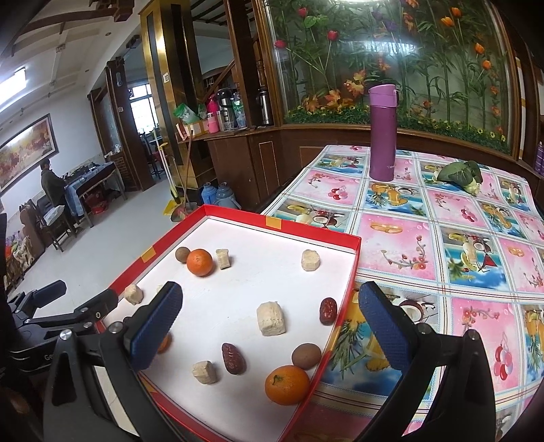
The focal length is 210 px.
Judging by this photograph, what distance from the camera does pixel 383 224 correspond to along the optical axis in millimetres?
304

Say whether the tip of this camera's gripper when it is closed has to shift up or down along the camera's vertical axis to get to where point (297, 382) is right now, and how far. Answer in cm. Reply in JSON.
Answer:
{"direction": "down", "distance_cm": 7.8}

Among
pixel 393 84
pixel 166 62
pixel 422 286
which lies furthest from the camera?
pixel 166 62

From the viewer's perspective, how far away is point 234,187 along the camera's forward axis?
1.749m

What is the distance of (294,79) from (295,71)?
0.062m

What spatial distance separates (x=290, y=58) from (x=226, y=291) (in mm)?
1533

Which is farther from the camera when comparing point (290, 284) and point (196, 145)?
point (196, 145)

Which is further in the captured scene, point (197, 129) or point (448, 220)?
point (197, 129)

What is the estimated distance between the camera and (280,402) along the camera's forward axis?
4.45 inches

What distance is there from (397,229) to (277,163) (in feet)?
4.463

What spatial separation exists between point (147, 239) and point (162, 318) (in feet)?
6.984

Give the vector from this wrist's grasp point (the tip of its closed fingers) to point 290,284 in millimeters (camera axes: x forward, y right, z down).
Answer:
(103, 23, 32)

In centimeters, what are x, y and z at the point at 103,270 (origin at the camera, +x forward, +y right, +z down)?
(151.5, -159.2, 44.3)

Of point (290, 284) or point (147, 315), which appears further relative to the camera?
point (290, 284)

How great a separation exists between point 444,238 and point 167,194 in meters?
3.119

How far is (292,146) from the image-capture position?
1439 mm

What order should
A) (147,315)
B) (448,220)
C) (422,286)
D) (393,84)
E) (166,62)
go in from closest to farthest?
(147,315) < (422,286) < (448,220) < (393,84) < (166,62)

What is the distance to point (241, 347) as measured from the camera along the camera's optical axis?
0.569 ft

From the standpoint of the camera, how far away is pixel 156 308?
0.079 metres

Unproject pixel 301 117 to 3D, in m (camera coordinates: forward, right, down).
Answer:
(1.340, 0.225, -0.759)

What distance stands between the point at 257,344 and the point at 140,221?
2.554 meters

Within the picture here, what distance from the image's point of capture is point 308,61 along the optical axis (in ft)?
3.546

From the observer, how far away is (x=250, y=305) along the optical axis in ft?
0.701

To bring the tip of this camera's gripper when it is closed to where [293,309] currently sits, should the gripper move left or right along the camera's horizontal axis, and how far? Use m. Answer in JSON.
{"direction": "right", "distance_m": 0.024}

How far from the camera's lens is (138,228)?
6.787 ft

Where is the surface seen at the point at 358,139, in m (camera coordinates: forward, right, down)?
(1.171, 0.567, -0.538)

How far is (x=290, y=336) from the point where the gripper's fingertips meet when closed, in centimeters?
8.9
